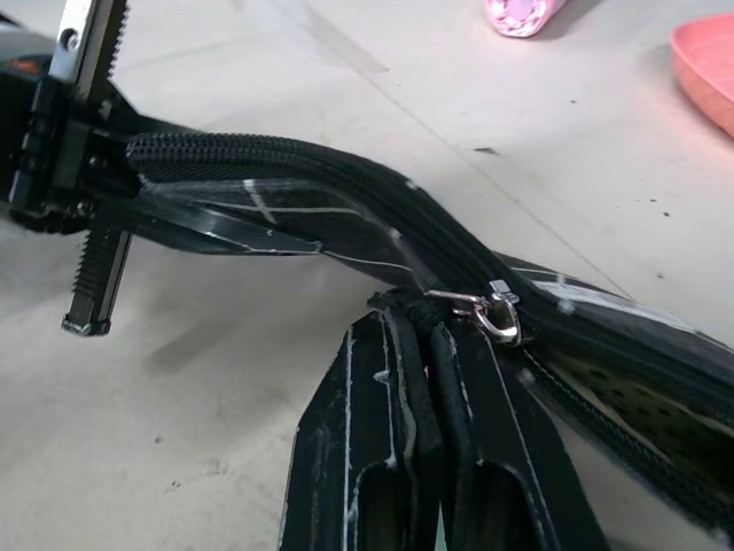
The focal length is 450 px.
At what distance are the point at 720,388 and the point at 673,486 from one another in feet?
0.061

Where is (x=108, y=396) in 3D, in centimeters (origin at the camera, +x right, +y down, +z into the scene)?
(-9.7, 4.5, 17.2)

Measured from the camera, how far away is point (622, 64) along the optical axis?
0.997ft

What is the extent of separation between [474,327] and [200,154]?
65 mm

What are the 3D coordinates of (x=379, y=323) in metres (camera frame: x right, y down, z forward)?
(0.003, 0.008, 0.084)

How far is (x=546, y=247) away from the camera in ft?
0.695

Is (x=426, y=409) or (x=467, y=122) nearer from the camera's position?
(x=426, y=409)

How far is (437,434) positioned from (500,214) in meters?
0.183

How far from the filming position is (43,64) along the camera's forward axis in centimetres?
12.9

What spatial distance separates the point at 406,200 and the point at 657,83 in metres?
0.295

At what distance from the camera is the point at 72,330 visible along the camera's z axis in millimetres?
155

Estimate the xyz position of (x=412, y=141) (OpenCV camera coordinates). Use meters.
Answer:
(0.030, -0.080, 0.262)

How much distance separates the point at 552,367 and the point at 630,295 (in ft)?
0.435

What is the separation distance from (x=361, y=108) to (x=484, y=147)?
0.268 feet

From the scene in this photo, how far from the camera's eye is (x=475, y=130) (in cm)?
26.7

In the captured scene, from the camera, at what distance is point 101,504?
0.149m

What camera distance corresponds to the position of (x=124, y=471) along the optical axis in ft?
0.511

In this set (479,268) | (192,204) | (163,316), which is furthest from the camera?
(163,316)

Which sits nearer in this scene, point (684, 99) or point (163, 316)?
point (163, 316)

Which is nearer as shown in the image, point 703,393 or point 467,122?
point 703,393

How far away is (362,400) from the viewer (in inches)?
2.57

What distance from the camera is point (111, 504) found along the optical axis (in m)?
0.149

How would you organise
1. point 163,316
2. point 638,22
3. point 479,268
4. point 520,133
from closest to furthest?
point 479,268
point 163,316
point 520,133
point 638,22
